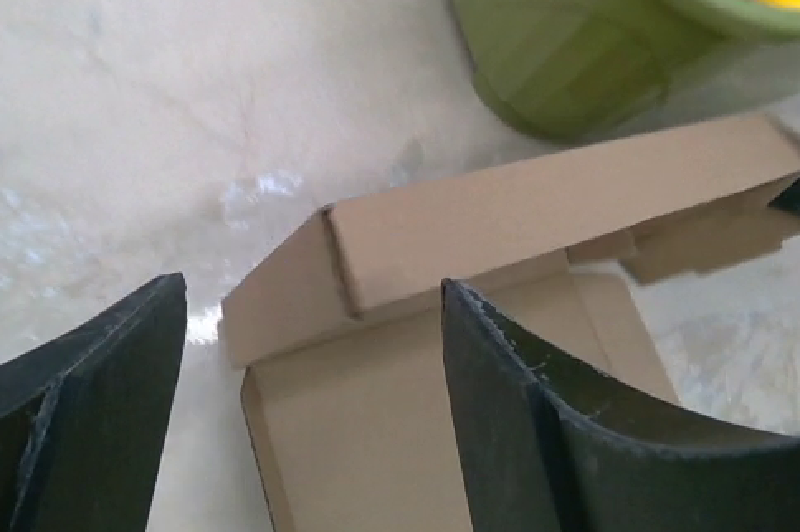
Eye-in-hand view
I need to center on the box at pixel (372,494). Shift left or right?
right

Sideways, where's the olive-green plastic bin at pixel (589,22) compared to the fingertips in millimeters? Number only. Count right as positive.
+114

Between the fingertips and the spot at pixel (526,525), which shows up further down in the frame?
the spot at pixel (526,525)

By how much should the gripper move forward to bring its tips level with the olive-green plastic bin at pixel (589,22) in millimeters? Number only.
156

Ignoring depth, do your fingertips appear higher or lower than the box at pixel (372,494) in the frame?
higher

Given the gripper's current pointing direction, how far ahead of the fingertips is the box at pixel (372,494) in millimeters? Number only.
11

